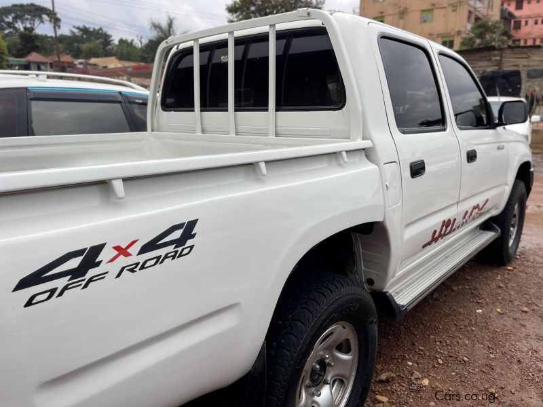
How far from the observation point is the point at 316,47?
7.59ft

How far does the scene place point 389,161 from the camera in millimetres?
2164

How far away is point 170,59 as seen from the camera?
3.26m

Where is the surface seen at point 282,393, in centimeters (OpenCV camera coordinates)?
(4, 76, 169)

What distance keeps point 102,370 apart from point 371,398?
186cm

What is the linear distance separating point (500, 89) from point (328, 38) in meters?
14.6

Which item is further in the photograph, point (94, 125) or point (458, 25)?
point (458, 25)

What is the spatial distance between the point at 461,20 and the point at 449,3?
2001 millimetres

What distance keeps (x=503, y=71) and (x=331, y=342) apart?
15347 mm

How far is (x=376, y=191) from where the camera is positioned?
80.6 inches

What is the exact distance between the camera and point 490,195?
3.62 metres

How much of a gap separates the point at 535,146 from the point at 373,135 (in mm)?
15506

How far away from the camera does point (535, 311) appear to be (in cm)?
347

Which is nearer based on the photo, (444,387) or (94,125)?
(444,387)

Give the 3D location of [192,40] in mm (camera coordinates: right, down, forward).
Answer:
(-552, -1139, 2934)

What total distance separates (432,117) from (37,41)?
260ft

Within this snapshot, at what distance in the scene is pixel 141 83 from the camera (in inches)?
867

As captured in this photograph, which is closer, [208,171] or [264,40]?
[208,171]

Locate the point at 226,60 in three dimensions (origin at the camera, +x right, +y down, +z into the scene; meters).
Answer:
(-0.30, -0.94, 2.78)

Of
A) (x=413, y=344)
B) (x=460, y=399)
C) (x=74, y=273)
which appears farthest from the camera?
(x=413, y=344)

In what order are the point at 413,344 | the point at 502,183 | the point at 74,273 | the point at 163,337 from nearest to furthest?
1. the point at 74,273
2. the point at 163,337
3. the point at 413,344
4. the point at 502,183

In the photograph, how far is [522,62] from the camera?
20.5m

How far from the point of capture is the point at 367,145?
2043 mm
